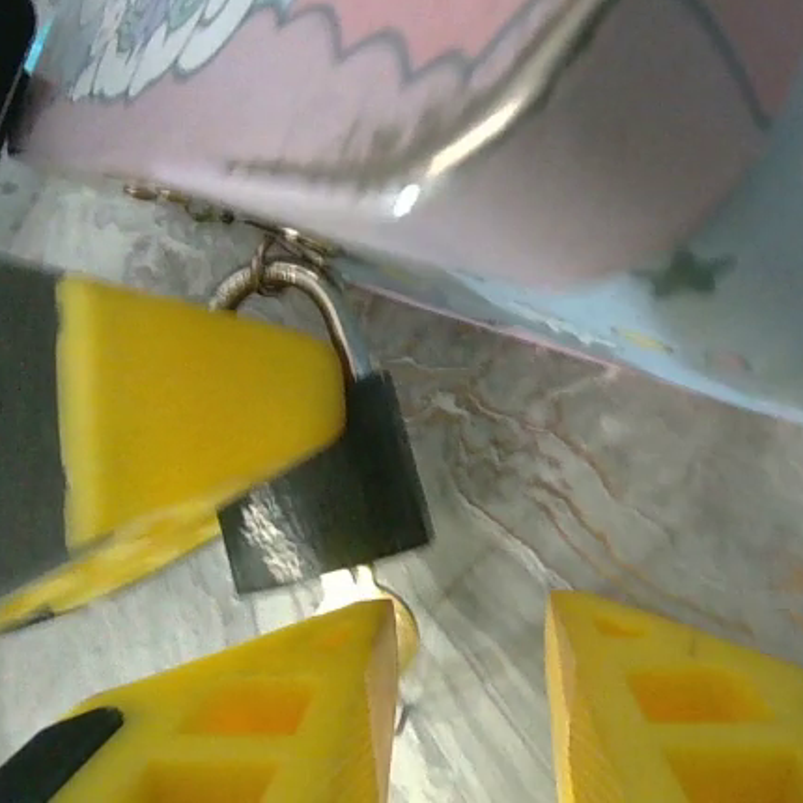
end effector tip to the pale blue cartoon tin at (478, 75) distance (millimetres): 73
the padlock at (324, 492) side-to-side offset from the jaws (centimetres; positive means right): -2
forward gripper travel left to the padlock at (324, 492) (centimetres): 1
